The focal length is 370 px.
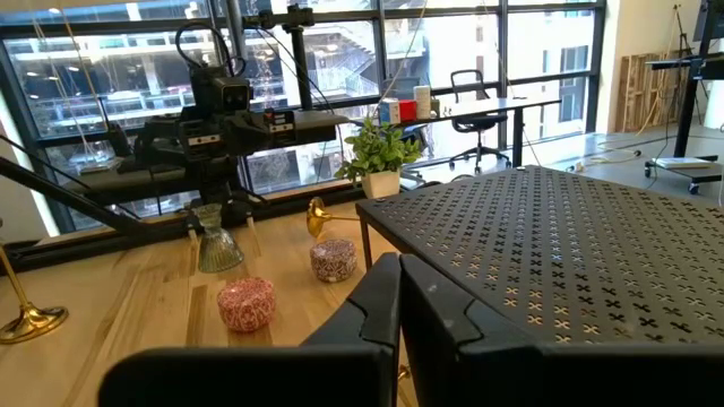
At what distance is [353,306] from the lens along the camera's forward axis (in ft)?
0.232

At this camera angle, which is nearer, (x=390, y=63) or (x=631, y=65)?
(x=390, y=63)

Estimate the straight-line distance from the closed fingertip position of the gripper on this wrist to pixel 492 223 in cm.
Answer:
19.1

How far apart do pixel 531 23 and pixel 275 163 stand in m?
3.481

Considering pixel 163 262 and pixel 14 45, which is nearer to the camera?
pixel 163 262

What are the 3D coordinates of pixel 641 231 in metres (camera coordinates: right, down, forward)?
(0.185, 0.018, 0.246)

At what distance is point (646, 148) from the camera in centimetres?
406.5

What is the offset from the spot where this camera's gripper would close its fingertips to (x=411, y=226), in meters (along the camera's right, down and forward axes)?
(0.022, -0.001, 0.179)

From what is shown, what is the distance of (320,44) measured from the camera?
3.500m

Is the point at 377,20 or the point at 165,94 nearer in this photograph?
the point at 165,94

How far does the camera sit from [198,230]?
2.276 feet

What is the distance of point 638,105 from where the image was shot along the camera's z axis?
195.07 inches

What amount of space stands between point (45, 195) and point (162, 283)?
0.278 metres

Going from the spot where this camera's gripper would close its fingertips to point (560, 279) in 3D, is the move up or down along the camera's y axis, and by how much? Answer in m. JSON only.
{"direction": "down", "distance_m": 0.023}

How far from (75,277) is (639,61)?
615.4 cm

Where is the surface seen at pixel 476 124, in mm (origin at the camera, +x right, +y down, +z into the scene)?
(1111, -823, 3793)

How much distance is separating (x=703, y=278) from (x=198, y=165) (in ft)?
2.241

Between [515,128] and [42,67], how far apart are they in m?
3.863

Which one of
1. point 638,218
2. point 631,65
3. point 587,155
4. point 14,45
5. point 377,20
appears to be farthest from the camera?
point 631,65

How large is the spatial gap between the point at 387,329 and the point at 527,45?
16.999 feet

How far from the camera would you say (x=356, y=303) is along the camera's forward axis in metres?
0.072

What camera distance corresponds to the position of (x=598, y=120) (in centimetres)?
501.7

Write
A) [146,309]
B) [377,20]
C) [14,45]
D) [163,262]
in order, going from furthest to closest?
[377,20] > [14,45] > [163,262] > [146,309]

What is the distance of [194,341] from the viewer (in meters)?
0.391

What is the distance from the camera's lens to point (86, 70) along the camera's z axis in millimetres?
2875

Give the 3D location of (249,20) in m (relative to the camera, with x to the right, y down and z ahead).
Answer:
(-0.415, -0.633, 1.254)

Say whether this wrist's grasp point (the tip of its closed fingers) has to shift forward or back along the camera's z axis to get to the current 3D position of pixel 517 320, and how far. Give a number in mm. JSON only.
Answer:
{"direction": "forward", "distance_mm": 62}
